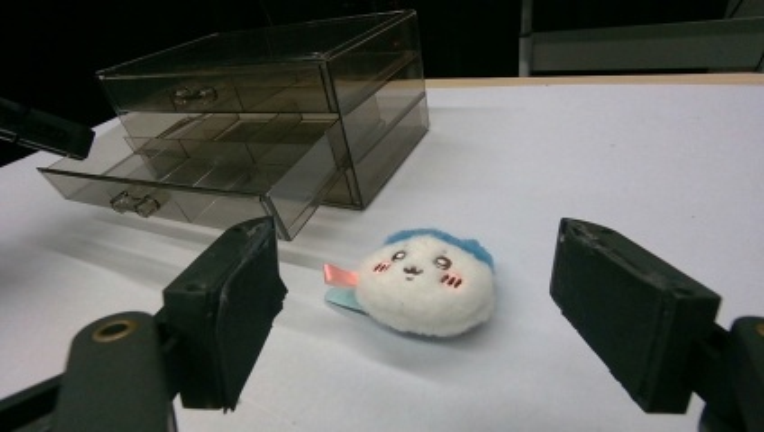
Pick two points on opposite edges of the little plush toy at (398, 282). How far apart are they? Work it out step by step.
True size ≈ 7.5 cm
Endpoints: (327, 282), (492, 282)
Apparent size = 492 − 327 = 165 px
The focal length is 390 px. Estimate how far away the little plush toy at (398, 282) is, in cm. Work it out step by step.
Distance = focal length × true size ÷ apparent size = 390 × 7.5 ÷ 165 = 17.7 cm
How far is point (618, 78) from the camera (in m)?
0.399
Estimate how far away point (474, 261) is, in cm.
17.4
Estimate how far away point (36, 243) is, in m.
0.319
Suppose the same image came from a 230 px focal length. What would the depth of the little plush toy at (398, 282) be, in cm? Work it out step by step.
Distance = focal length × true size ÷ apparent size = 230 × 7.5 ÷ 165 = 10.5 cm
